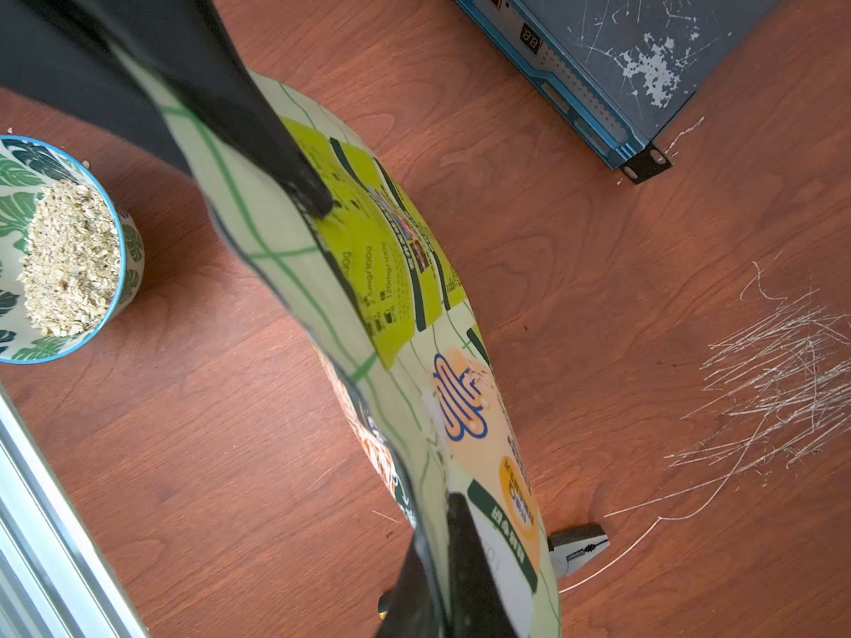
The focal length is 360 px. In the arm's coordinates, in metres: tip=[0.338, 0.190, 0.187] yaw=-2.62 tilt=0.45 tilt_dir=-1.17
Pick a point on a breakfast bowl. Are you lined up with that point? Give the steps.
Breakfast bowl: pixel (42, 169)
Where the gripper would land: (436, 379)
Offset right in the image ≈ -0.246 m
Offset up in the image ≈ 0.128 m
Image right, in the arm's axes = (cos(yaw), sin(yaw)) = (cos(-2.62), sin(-2.62)) = (-0.867, -0.498)
Image up, in the arm's axes = (-sin(yaw), cos(yaw)) = (0.498, -0.867)
Move = offset right · image right + offset up · image up = -0.246 · (-0.867, -0.498) + 0.128 · (0.498, -0.867) = (0.277, 0.012) m
Target = tip + move = (0.338, 0.190) + (0.277, 0.012) = (0.615, 0.202) m
Length of the move = √(0.277² + 0.012²) = 0.277 m
Lined up (within 0.02 m)? 0.277 ≥ 0.02, so no
